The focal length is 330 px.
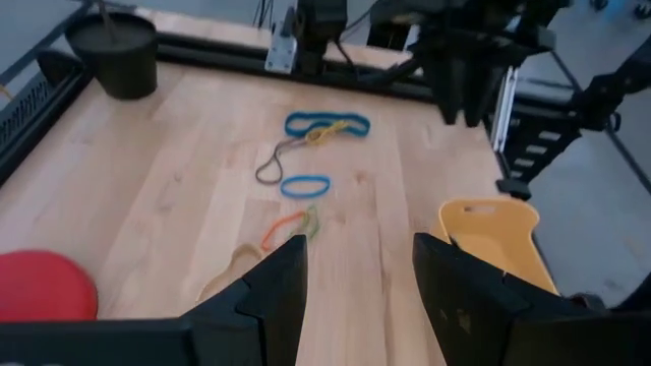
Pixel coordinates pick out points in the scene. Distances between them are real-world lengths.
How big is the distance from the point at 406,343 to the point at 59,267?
38.1cm

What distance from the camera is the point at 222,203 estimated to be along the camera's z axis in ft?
1.467

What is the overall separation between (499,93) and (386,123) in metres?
0.226

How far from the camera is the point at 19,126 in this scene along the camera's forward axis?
0.449 m

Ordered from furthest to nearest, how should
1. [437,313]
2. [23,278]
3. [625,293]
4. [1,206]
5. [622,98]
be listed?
[625,293] → [622,98] → [1,206] → [23,278] → [437,313]

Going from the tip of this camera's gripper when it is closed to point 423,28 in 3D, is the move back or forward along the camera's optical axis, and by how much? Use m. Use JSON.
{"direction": "forward", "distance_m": 0.160}

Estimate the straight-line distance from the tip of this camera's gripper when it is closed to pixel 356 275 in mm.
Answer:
321

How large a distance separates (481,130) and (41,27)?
8.295 feet

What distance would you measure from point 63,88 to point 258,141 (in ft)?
1.014

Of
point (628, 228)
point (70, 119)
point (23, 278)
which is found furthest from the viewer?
point (628, 228)

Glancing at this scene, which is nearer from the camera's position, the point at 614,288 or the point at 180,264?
the point at 180,264

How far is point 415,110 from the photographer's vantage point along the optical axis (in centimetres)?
65.0

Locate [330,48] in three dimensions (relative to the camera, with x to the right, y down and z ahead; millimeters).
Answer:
(4, -298, 709)

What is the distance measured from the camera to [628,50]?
3.104 metres

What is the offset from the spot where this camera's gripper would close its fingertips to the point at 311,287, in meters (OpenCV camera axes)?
(-0.030, 0.102, 0.287)

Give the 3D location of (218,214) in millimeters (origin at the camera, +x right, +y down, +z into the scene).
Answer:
(-146, 37, 436)

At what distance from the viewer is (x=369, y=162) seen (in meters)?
0.541

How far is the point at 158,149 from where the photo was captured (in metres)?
0.486

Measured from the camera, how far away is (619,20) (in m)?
3.576

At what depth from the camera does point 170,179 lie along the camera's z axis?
1.497 ft

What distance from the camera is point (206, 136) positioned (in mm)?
517

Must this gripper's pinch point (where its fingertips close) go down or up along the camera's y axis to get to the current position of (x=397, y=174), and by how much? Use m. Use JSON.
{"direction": "up", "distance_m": 0.039}

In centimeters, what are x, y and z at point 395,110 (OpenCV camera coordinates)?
(13.0, -14.8, 63.9)

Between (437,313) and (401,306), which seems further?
(401,306)

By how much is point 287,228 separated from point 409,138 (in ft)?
0.951

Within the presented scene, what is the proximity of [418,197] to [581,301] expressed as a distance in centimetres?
23.6
